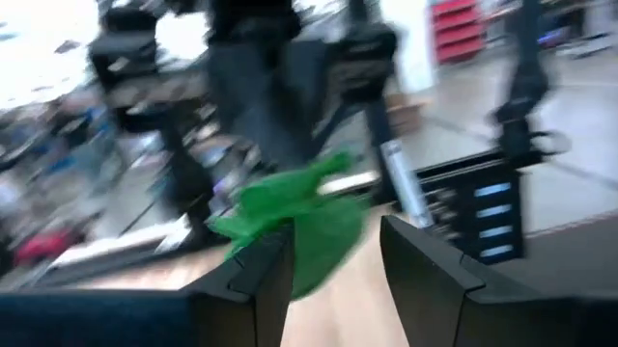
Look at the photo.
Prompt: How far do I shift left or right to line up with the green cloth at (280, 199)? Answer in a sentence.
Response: That's 0.9 in to the left.

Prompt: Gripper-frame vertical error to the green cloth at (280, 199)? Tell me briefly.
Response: A correction of 0.3 in up.

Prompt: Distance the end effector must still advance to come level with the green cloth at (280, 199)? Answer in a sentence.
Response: That'd be 0.5 in.

